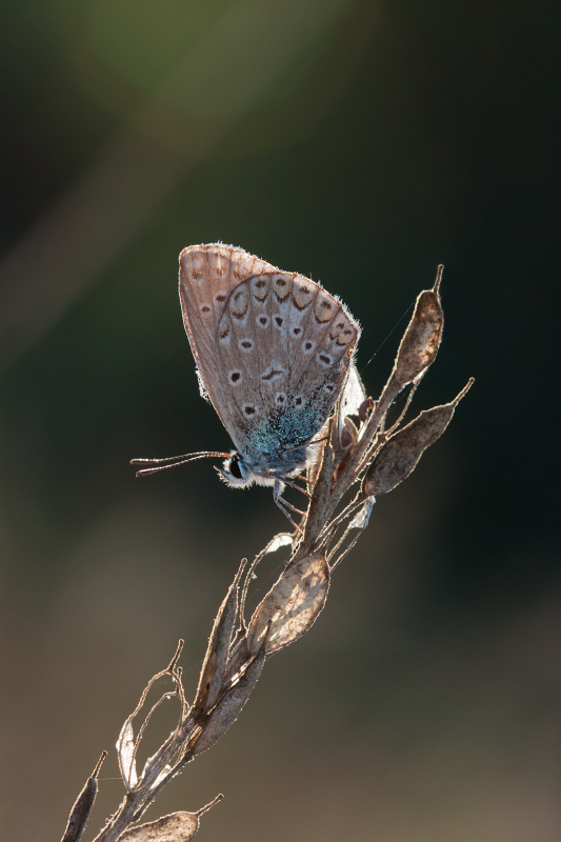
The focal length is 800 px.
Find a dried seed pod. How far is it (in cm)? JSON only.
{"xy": [218, 648], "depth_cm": 5.5}
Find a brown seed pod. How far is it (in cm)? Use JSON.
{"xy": [421, 336], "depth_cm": 5.8}
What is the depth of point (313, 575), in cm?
5.3
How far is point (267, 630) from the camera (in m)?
0.054
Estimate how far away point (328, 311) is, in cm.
8.4
